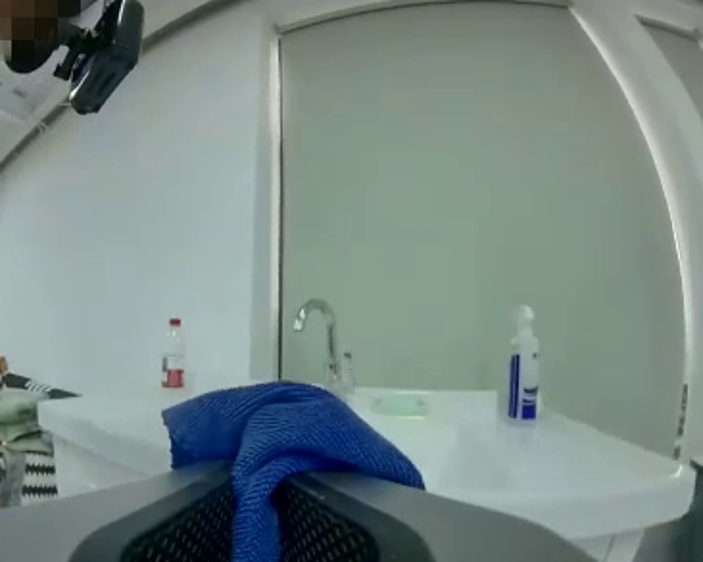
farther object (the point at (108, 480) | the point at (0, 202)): The point at (0, 202)
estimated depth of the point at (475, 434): 459 millimetres
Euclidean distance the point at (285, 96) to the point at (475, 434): 1374 millimetres
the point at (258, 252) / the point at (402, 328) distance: 519 millimetres
